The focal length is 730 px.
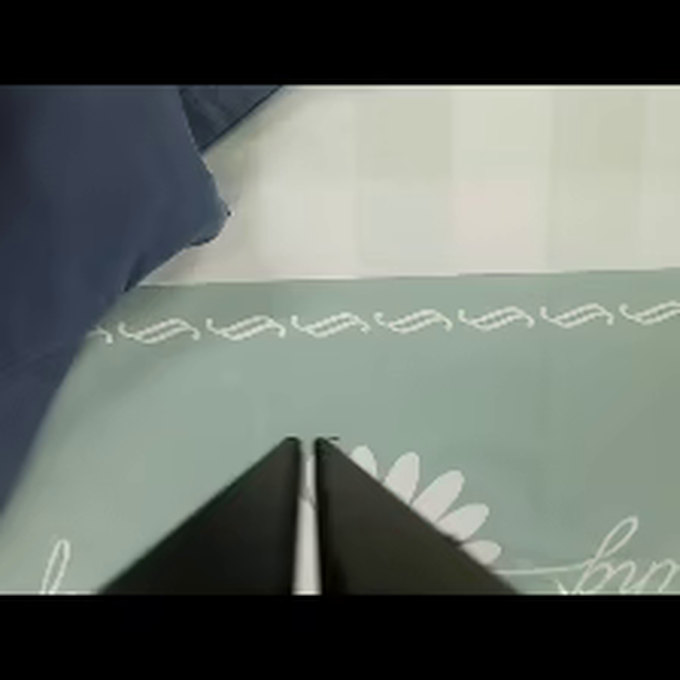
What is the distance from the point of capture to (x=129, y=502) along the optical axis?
1.005ft

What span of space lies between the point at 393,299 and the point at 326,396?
0.049 m

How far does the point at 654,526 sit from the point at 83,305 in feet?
0.860

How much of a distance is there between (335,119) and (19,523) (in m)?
0.210

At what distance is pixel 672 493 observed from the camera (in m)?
0.323

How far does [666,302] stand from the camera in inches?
12.10

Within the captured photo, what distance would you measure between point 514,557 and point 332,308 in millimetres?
138

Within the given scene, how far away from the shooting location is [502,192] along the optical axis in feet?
0.966

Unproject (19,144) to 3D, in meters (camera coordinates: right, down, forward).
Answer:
(-0.106, -0.074, 0.259)

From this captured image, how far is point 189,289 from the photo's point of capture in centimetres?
29.3

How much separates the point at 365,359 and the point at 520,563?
0.116 m

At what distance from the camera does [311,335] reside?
299 mm

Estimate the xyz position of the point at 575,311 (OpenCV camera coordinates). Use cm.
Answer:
(10.8, -1.7, 30.5)

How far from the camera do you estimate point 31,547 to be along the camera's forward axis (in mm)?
307

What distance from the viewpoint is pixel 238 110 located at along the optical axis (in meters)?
0.278

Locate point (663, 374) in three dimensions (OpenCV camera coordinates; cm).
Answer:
(14.9, 1.0, 31.3)

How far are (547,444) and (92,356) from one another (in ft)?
0.641

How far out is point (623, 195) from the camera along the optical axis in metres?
0.298
